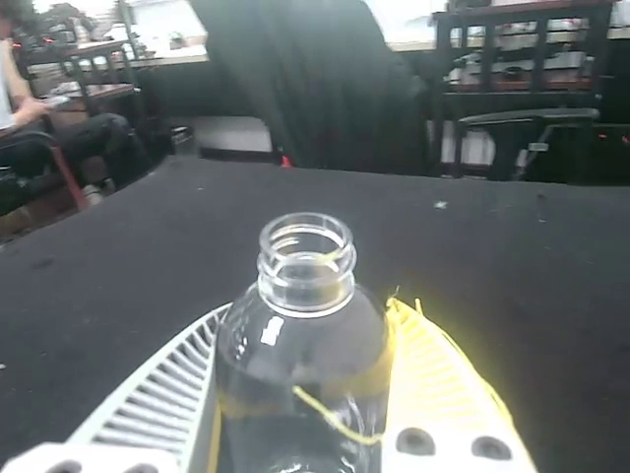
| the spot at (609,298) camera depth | 27.1 cm |
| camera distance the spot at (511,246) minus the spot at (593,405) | 11.9 cm |
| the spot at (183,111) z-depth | 215.5 cm |
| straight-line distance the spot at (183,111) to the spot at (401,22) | 113.9 cm |
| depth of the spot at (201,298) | 30.5 cm |
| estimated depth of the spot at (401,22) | 146.4 cm |
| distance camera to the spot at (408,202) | 38.7 cm |
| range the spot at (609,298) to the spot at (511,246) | 7.2 cm |
